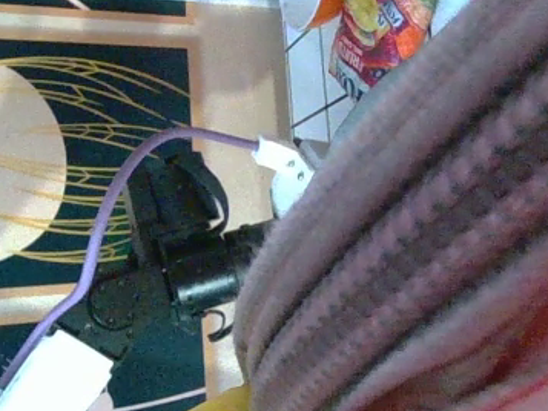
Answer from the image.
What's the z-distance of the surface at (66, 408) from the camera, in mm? 424mm
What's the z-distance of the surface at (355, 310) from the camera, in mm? 65mm
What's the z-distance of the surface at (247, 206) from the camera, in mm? 825mm
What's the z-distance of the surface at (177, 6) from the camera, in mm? 828mm
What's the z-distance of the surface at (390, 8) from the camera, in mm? 482mm
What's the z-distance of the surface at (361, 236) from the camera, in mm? 65mm
